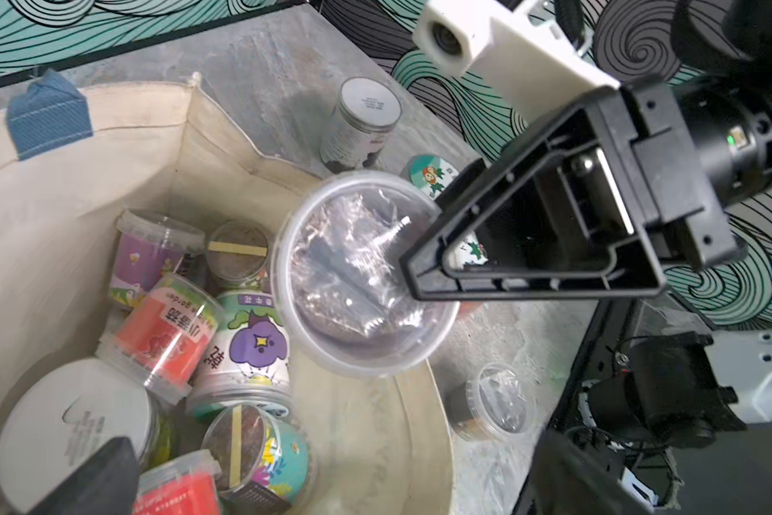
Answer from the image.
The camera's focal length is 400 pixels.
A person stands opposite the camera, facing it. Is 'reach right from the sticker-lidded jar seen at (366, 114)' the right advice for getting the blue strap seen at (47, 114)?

Yes.

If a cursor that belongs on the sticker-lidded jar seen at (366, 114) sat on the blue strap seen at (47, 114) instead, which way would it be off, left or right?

Left.

